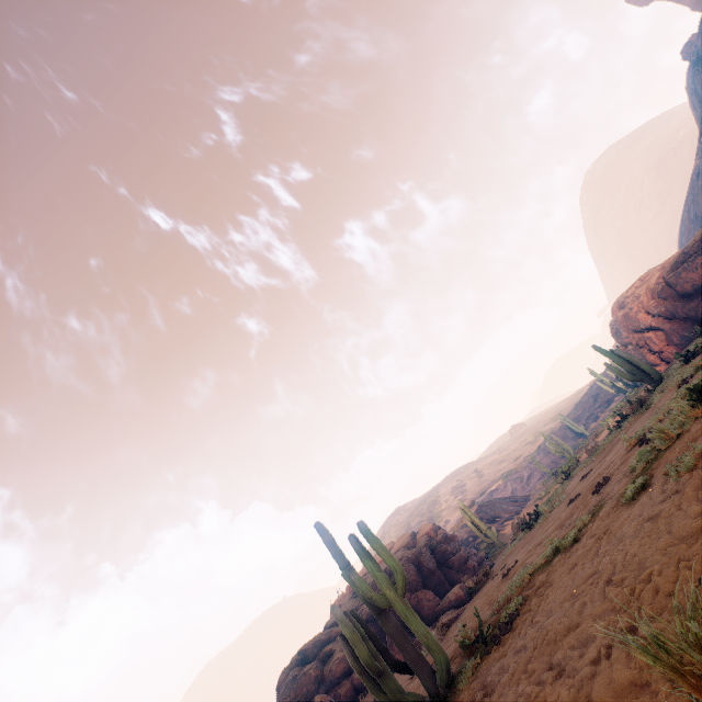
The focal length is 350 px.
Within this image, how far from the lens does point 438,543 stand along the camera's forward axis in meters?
19.2

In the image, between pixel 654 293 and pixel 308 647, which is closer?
pixel 308 647

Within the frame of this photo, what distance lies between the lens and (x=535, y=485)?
175 feet

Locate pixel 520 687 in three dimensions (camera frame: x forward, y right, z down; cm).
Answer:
(372, 179, 356)

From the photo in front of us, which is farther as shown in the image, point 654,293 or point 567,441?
point 567,441

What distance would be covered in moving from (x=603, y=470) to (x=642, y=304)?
17.8 meters

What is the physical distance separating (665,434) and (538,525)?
8914mm

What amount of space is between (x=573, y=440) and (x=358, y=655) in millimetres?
63084

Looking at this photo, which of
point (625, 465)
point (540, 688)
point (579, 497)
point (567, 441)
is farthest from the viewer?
point (567, 441)

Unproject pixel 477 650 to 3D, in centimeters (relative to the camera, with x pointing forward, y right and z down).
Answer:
(679, 245, 580)

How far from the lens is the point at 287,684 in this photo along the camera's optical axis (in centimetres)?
1658

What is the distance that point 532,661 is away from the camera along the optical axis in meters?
4.04

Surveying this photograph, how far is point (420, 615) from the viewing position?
1555 centimetres

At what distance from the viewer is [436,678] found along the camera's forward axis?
6.46 m

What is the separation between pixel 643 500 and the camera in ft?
17.0

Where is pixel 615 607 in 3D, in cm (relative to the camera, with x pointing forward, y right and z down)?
(336, 253, 245)

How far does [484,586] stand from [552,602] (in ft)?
34.5

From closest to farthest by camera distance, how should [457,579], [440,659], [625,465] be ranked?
[440,659]
[625,465]
[457,579]

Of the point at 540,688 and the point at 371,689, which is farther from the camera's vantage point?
the point at 371,689

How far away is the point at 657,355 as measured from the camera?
2234 centimetres

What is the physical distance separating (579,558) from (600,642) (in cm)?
307

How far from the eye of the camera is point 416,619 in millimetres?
6727

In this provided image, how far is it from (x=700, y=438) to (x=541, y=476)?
57.2m
